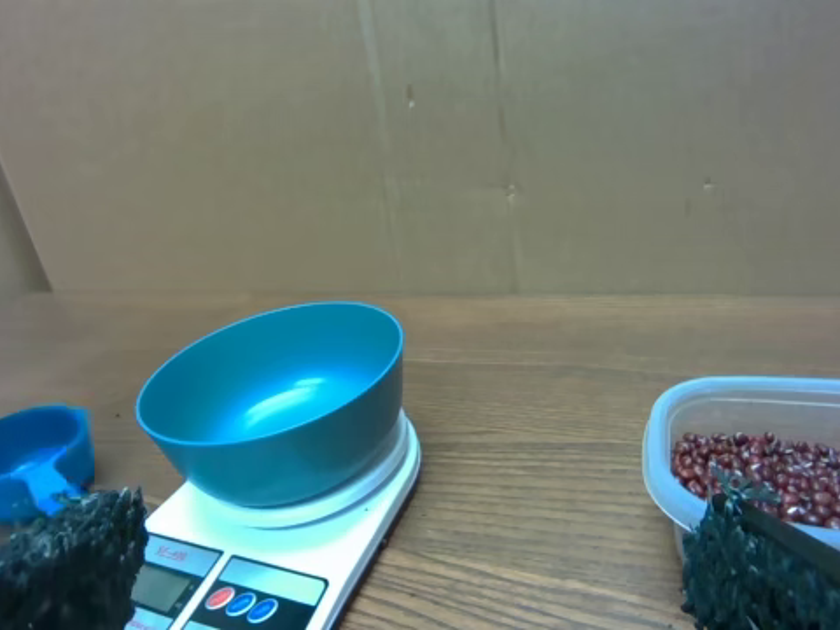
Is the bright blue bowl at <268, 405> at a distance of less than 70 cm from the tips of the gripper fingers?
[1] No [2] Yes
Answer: 2
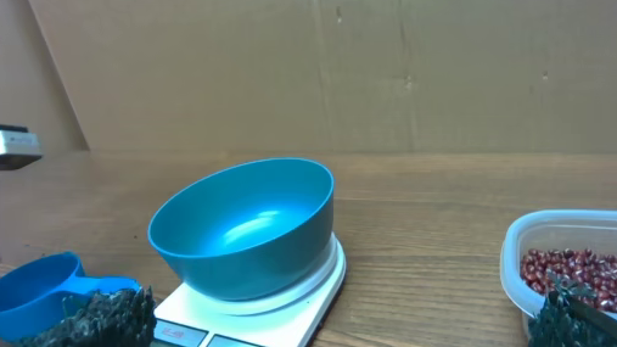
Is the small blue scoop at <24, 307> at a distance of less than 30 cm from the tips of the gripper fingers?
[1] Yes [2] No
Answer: 2
